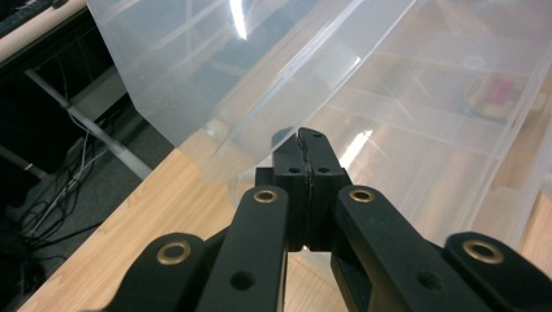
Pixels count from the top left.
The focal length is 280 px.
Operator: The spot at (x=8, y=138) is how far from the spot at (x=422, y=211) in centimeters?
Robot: 198.4 cm
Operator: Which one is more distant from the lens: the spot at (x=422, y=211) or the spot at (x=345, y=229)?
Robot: the spot at (x=422, y=211)
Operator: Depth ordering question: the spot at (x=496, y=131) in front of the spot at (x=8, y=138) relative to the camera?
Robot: yes
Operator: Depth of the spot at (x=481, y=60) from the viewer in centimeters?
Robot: 36.2 cm
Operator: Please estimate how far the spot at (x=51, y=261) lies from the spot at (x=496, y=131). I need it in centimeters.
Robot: 167.2 cm
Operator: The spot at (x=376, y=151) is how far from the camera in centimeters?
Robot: 32.6 cm
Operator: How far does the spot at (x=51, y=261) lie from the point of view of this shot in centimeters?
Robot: 127.6 cm
